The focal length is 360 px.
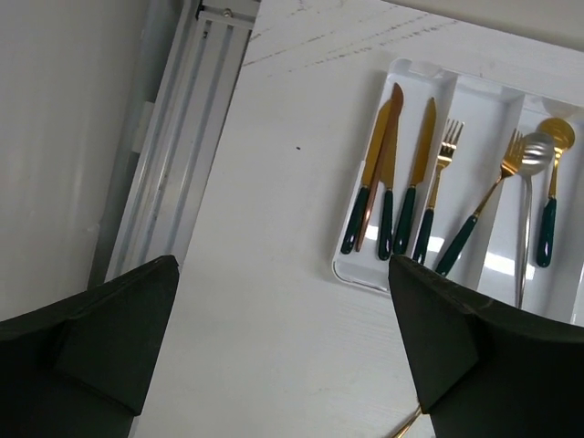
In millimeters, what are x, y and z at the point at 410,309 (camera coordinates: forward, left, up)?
(123, -40, -30)

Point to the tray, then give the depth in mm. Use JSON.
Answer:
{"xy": [351, 272], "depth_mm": 425}

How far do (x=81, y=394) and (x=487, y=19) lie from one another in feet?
1.777

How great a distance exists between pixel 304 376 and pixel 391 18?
45.5 centimetres

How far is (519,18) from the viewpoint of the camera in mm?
422

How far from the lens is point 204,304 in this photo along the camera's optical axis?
42.8 cm

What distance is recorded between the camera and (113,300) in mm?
100

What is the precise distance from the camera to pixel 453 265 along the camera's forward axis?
0.417 m

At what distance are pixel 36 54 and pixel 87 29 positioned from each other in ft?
0.263

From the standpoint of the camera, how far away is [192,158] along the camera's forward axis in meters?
0.453

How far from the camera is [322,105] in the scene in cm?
44.2

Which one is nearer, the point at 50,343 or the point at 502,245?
the point at 50,343

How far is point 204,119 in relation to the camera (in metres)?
0.456

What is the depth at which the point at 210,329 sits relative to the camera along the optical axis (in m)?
0.426

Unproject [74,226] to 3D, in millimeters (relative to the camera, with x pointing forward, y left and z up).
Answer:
(426, 265, -3)

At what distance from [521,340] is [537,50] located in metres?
0.523

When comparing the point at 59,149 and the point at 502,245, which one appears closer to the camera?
the point at 59,149
